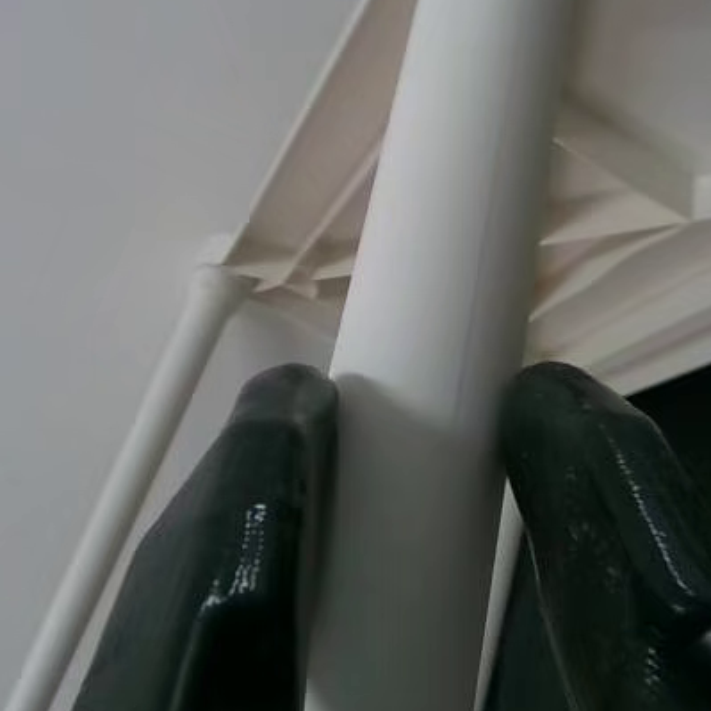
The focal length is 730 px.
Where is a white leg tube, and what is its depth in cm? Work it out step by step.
Location: (432, 330)
Edge pixels: (350, 294), (525, 319)
Size in the image = sqrt((525 - 350)**2 + (319 - 294)**2) = 177 px
True size ~ 2.5 cm
Depth = focal length * true size / size in the image = 730 * 2.5 / 177 = 10.3 cm
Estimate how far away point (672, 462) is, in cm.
6.9
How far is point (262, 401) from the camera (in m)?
0.087
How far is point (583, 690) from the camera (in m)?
0.065
